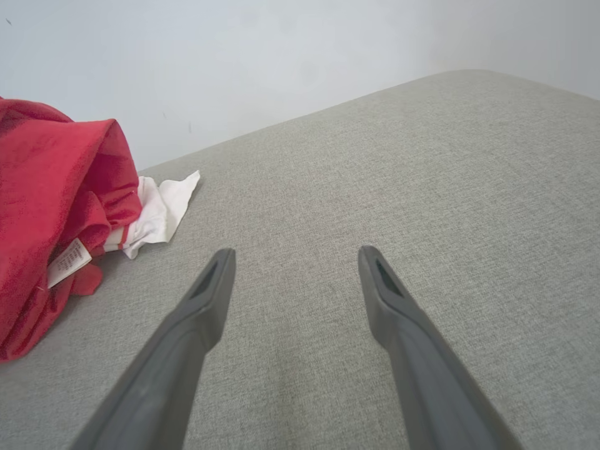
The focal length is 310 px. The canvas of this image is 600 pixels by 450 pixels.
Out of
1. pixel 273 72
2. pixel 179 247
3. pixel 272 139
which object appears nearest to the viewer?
pixel 179 247

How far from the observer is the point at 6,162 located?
20.5 cm

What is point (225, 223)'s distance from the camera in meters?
0.253

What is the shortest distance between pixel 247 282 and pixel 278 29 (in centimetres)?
51.4

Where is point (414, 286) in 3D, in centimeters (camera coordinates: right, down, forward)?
(6.5, 3.5, 16.8)

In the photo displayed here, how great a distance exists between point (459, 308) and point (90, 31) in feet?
2.188

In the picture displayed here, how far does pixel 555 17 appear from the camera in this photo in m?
0.570

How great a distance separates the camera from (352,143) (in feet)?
1.018

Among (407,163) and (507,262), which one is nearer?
(507,262)

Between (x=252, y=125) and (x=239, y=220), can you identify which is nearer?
(x=239, y=220)

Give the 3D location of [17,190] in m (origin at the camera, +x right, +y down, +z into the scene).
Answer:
(-0.182, -0.022, 0.198)

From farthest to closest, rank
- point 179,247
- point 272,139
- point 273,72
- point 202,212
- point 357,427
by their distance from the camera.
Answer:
point 273,72 > point 272,139 > point 202,212 > point 179,247 > point 357,427

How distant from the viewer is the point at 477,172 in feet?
0.737

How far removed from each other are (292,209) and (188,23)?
0.468 m

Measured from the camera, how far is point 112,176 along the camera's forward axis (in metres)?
0.254

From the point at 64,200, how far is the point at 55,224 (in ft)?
0.056

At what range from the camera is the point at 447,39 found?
583mm

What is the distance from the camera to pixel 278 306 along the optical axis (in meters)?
0.180

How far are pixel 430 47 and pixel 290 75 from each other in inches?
10.68

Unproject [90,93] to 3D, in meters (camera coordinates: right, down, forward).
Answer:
(-0.372, -0.235, 0.563)

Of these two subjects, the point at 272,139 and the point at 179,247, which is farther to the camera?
the point at 272,139

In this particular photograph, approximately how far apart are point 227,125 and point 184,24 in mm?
173

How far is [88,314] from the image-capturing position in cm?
21.4
